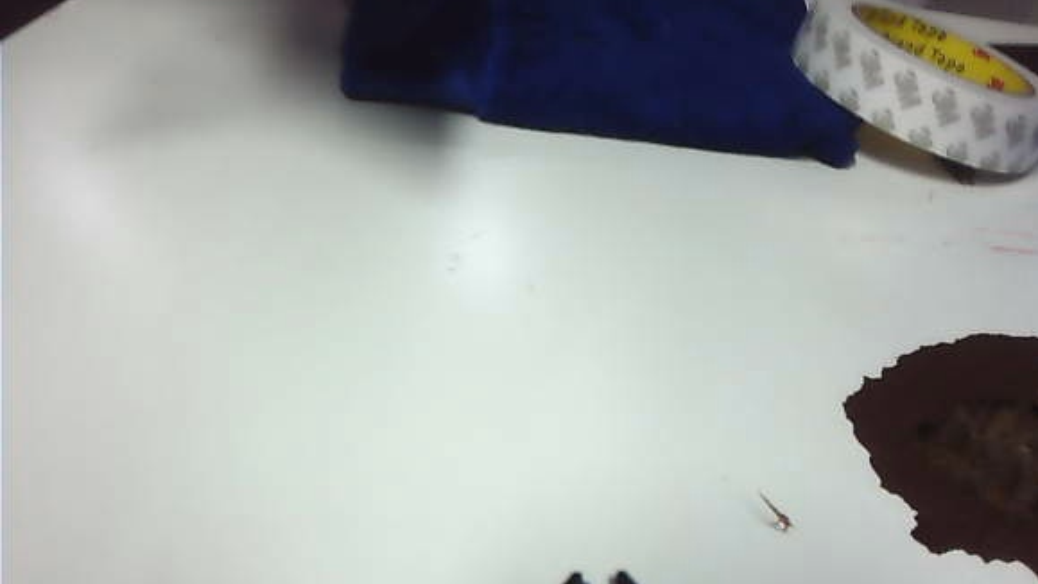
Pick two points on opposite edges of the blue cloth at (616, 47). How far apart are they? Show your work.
Actual span: about 19.2 cm
Edges: (351, 14), (796, 70)
Span in pixels = sqrt((796 - 351)^2 + (70 - 14)^2) = 449 px
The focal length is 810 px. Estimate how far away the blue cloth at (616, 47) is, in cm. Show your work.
Distance from the camera = focal length * actual span / span in pixels = 810 * 19.2 / 449 = 34.6 cm
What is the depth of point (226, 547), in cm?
16.2
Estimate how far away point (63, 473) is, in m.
0.17
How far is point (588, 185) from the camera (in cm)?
28.5
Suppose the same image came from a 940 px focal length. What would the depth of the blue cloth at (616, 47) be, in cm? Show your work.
Distance from the camera = focal length * actual span / span in pixels = 940 * 19.2 / 449 = 40.2 cm
